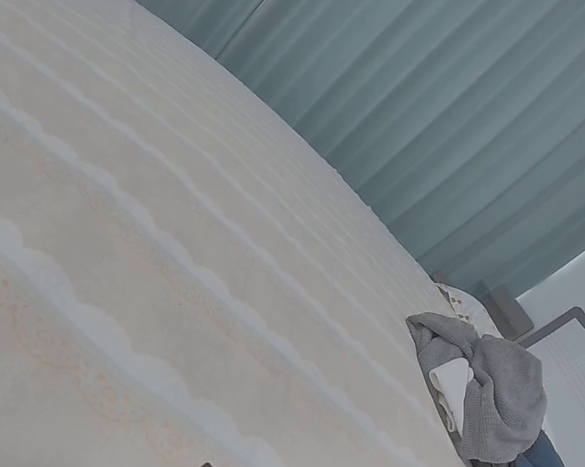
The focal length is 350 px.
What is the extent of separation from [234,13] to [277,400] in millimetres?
1530

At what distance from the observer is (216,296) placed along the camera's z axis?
7.08 inches

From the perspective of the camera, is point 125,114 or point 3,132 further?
point 125,114

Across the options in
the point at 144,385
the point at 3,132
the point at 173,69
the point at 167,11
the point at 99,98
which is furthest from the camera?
the point at 167,11

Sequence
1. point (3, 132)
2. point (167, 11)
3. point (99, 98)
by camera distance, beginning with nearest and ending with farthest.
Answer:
point (3, 132) < point (99, 98) < point (167, 11)

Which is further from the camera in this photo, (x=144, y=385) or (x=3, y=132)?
(x=3, y=132)

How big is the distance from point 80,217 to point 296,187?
40.3 cm

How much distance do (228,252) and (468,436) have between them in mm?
337

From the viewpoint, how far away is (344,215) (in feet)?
2.235

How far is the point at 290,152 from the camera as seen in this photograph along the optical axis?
0.733 m

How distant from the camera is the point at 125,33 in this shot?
0.516 meters

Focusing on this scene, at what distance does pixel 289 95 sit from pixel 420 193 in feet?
2.164

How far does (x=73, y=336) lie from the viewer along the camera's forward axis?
9.8 cm

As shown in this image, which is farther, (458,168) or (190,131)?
(458,168)

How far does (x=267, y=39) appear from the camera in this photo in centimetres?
136.7

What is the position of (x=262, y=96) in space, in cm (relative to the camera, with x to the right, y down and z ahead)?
(-10.2, -55.8, 143.8)

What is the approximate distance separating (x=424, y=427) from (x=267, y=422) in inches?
9.09

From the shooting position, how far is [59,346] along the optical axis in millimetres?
91

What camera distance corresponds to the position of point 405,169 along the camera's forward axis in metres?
1.502

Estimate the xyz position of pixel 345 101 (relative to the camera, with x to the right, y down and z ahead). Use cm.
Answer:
(22.1, -52.4, 143.2)

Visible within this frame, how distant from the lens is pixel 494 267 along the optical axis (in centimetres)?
162.6

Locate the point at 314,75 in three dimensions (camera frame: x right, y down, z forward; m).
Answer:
(0.107, -0.624, 1.406)

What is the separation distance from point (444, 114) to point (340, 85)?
418 millimetres
